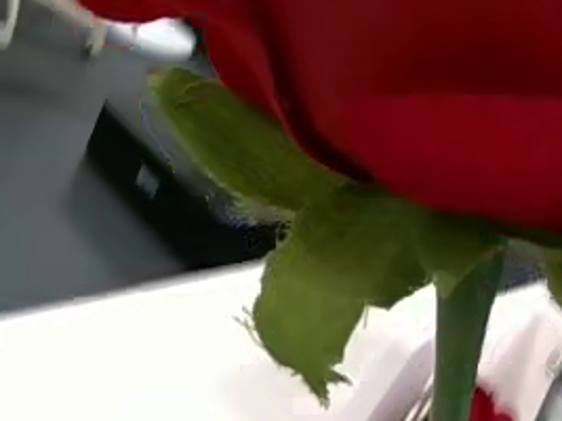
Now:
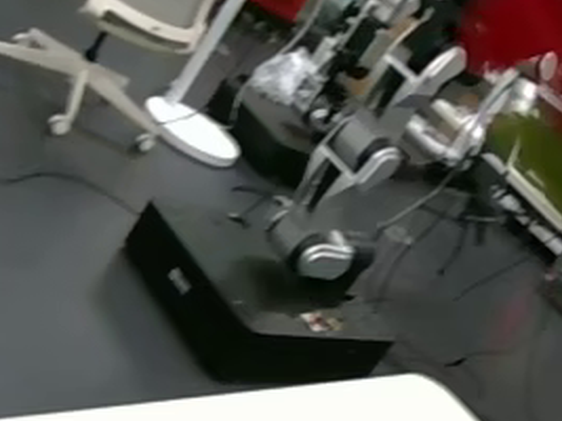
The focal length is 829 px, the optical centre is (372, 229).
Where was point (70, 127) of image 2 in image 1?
[12, 38]
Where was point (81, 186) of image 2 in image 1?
[33, 97]
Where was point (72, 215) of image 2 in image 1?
[28, 128]
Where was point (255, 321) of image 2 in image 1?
[229, 211]
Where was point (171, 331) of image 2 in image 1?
[146, 232]
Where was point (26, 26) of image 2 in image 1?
out of view
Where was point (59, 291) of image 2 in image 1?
[26, 206]
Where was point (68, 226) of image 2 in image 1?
[26, 139]
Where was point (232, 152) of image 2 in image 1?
[187, 45]
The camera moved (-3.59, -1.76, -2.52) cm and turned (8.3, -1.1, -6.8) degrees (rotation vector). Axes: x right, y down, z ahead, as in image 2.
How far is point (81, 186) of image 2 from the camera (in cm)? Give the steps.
In image 1: (33, 97)
Lens distortion: small
Corrected for the turn = (33, 97) rotated by (-8.3, 1.1, 6.8) degrees = (67, 181)
Shift in x = 67 - 81 = -14 px
Pixels from centre = 67 - 372 = -305 px
Depth = (focal length * move right - pixels from centre * move ahead) / shift = (829 * (-3.59) - (-305) * (-2.52)) / (-14) = (-2976.11 - 768.6) / (-14) = -3744.71 / (-14) = 267.5 cm
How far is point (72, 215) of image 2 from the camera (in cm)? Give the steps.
In image 1: (28, 128)
Lens distortion: small
Corrected for the turn = (28, 128) rotated by (-8.3, 1.1, 6.8) degrees = (57, 210)
Shift in x = 57 - 72 = -15 px
Pixels from centre = 57 - 372 = -315 px
Depth = (focal length * move right - pixels from centre * move ahead) / shift = (829 * (-3.59) - (-315) * (-2.52)) / (-15) = (-2976.11 - 793.8) / (-15) = -3769.91 / (-15) = 251.3 cm
